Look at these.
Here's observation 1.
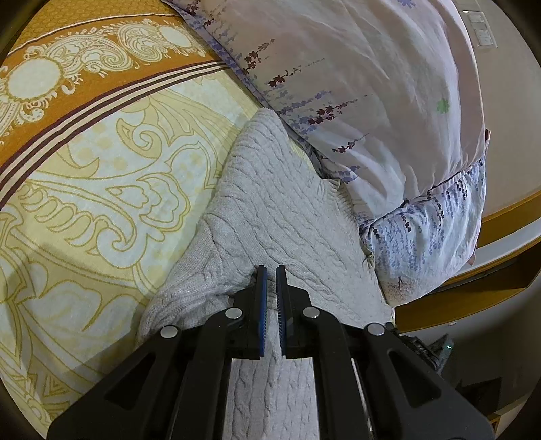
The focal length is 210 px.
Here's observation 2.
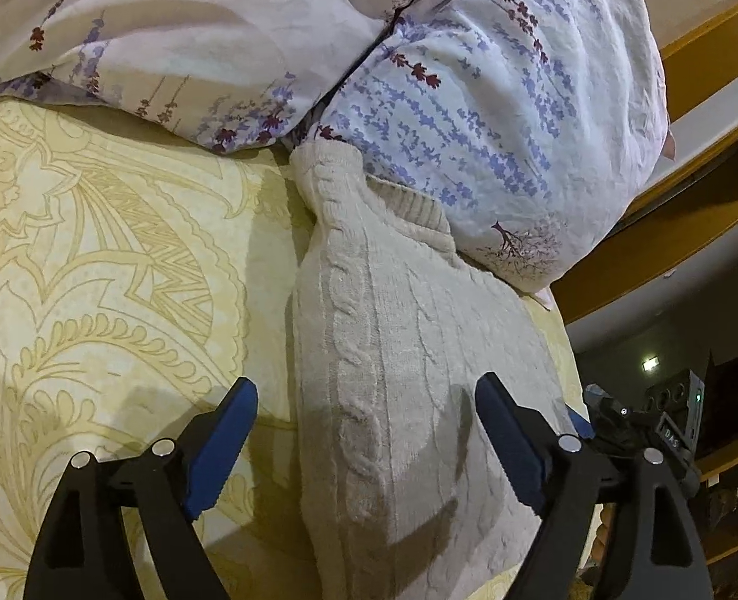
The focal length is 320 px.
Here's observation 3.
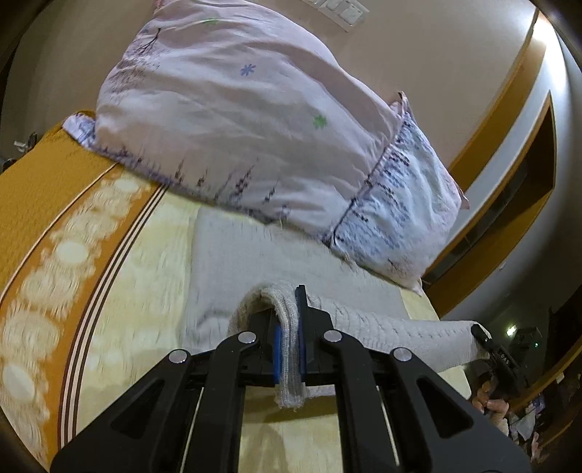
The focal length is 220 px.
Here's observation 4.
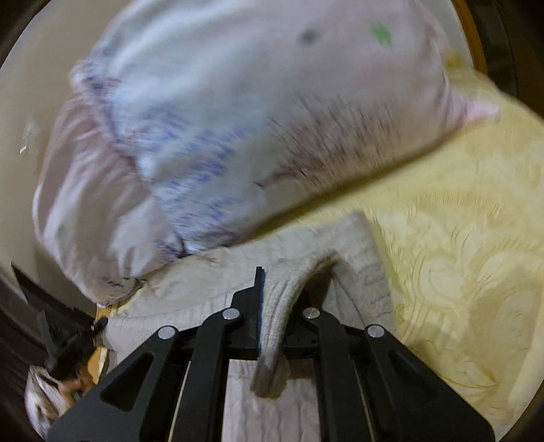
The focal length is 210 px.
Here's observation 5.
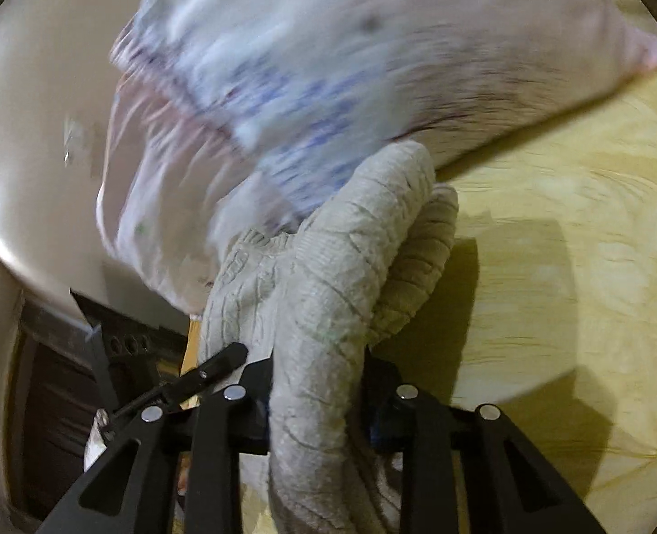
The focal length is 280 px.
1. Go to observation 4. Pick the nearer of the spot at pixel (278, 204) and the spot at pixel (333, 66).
The spot at pixel (333, 66) is nearer the lens.
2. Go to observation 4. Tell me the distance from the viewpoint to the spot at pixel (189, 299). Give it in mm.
Close to 244 millimetres.
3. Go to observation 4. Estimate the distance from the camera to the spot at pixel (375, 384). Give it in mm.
Roughly 46 millimetres.
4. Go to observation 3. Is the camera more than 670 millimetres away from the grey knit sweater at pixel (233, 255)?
no
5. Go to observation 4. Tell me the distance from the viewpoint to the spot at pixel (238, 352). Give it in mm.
The camera is 67 millimetres from the spot at pixel (238, 352).
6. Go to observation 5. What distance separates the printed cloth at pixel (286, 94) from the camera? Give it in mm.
Roughly 168 millimetres from the viewpoint.
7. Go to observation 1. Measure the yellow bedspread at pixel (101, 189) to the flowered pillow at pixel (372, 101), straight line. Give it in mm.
Close to 250 millimetres.
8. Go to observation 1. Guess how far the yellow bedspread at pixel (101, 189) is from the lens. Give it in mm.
It's about 69 millimetres away.
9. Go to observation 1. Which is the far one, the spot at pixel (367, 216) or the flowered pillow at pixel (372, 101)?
I think the spot at pixel (367, 216).
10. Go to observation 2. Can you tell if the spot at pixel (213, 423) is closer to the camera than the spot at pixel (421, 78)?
yes
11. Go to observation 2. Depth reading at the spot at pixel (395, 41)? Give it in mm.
153 millimetres or so.
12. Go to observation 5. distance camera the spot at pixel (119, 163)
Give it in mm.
Looks like 279 millimetres.
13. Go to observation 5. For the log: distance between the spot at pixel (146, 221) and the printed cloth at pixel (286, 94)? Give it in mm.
Approximately 291 millimetres.
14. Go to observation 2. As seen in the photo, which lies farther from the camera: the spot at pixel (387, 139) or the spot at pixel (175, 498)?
The spot at pixel (387, 139) is the farther one.
